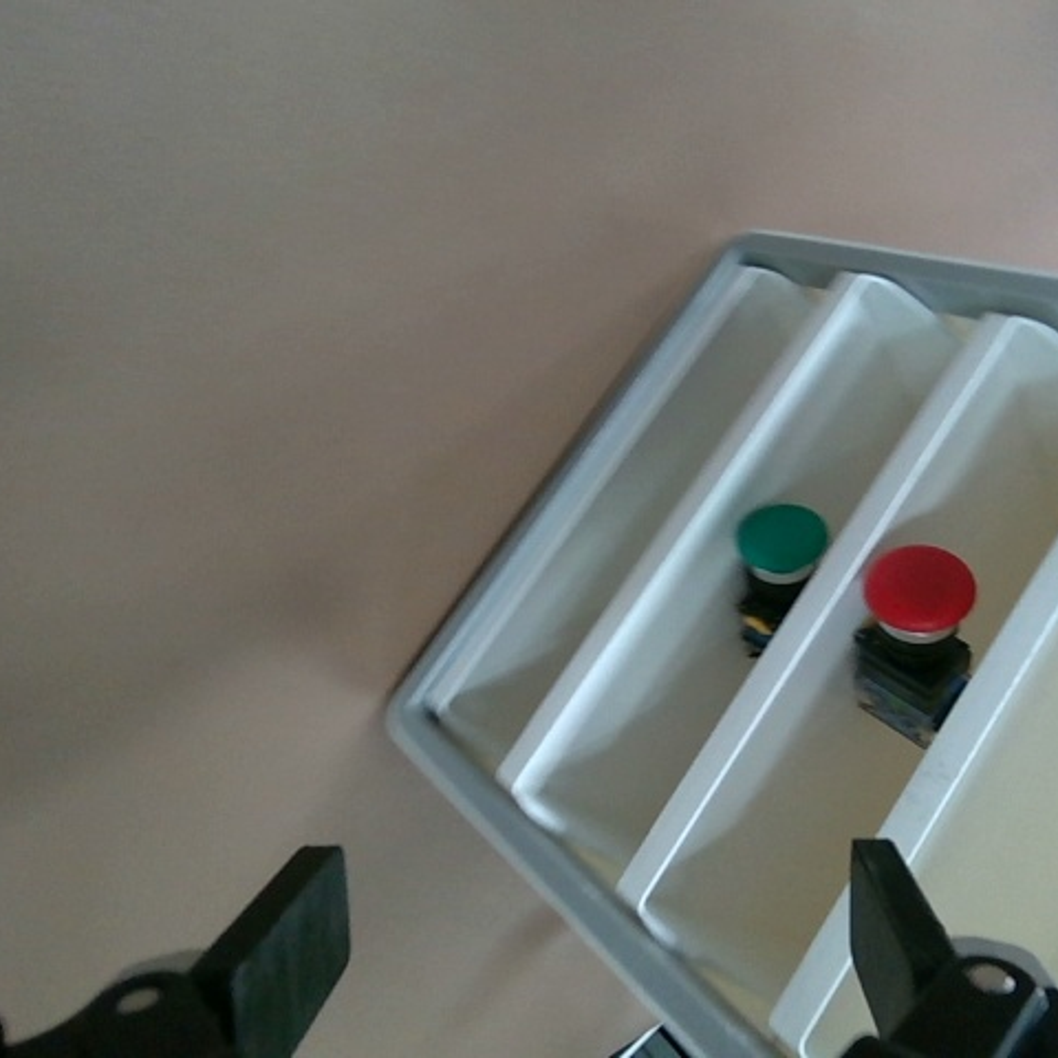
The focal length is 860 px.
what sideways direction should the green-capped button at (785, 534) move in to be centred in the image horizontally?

left

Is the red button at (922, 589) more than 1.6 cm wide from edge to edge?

yes

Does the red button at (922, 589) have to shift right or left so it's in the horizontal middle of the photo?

left

